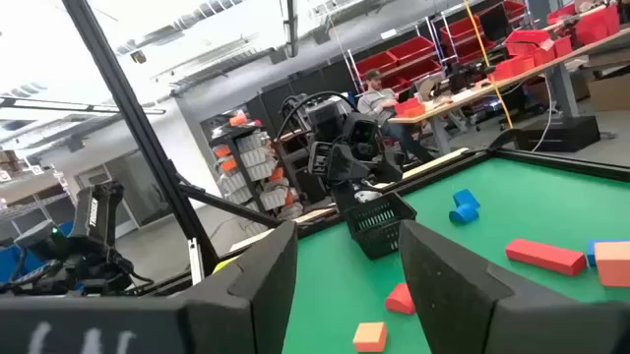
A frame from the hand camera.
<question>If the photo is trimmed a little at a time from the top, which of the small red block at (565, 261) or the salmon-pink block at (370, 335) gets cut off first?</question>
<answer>the small red block</answer>
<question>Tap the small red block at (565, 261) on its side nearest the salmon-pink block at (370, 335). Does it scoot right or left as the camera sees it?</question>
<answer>right</answer>
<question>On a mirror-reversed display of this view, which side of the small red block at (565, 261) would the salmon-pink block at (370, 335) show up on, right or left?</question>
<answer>right</answer>
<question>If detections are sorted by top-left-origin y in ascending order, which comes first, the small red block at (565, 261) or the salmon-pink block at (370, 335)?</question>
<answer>the small red block</answer>
